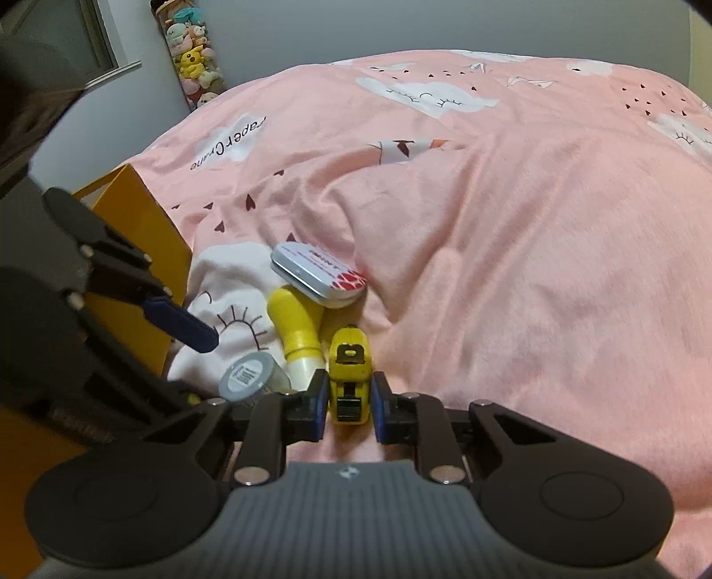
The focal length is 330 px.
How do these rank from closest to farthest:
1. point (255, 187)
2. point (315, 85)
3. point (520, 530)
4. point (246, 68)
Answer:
1. point (520, 530)
2. point (255, 187)
3. point (315, 85)
4. point (246, 68)

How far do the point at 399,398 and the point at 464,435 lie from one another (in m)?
0.027

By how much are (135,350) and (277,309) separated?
10.8 cm

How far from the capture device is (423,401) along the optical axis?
0.095m

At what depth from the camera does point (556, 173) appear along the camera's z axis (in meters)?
0.141

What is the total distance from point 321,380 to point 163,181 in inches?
21.37

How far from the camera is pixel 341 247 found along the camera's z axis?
0.755 ft

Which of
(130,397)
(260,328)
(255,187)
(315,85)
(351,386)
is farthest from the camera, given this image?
(315,85)

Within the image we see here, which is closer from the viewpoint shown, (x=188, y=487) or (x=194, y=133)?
(x=188, y=487)

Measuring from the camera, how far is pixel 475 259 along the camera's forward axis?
0.527 ft

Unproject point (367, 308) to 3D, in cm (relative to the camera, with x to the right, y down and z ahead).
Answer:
(1.1, 0.5, 21.2)

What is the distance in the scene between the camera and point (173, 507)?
44 millimetres

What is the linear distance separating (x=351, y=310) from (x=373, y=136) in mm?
264

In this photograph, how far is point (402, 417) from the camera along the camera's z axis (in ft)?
0.317

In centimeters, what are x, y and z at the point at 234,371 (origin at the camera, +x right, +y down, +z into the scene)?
(-7.4, 4.4, 19.8)

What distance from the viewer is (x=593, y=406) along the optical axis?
6.9 centimetres

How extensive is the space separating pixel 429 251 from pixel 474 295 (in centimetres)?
4.5

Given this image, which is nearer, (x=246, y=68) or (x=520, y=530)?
(x=520, y=530)

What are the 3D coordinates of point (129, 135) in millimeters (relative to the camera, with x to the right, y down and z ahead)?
(-1178, -876, 1320)

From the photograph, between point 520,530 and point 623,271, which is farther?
point 623,271

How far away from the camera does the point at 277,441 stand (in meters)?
0.070

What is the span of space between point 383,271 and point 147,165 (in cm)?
59.4

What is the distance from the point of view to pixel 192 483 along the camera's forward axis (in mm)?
50
